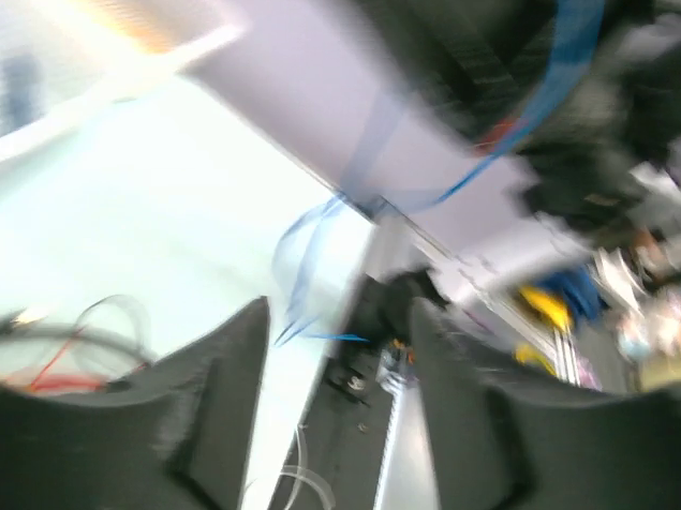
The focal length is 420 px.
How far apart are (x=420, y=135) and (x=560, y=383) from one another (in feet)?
2.282

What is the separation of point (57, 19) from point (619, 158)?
0.546 metres

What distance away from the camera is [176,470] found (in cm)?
6.3

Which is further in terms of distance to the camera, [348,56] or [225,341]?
[348,56]

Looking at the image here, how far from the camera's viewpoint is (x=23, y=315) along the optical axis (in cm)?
37.6

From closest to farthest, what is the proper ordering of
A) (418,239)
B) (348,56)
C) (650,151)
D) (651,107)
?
(651,107), (650,151), (348,56), (418,239)

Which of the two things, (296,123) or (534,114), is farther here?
(296,123)

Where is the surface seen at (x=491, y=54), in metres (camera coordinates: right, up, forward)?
(0.062, 0.083, 0.171)

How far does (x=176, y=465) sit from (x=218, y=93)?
0.773 m

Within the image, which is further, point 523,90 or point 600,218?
point 600,218

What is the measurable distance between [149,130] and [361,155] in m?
0.364

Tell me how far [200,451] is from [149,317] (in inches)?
16.12

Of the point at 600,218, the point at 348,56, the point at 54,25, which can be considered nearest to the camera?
the point at 600,218

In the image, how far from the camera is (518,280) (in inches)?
19.44

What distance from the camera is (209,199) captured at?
57.2 cm

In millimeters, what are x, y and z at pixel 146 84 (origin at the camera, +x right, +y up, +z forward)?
(-267, 235, 575)

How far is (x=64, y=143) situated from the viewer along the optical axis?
0.490 metres

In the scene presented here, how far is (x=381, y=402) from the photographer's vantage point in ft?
1.818

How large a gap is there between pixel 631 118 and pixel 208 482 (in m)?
0.264

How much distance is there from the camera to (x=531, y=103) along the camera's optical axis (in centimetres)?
17.3

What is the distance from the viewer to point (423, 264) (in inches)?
30.88

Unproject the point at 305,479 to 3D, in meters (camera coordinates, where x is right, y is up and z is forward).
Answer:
(-0.038, -0.240, 0.443)

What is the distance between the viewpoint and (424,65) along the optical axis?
168mm
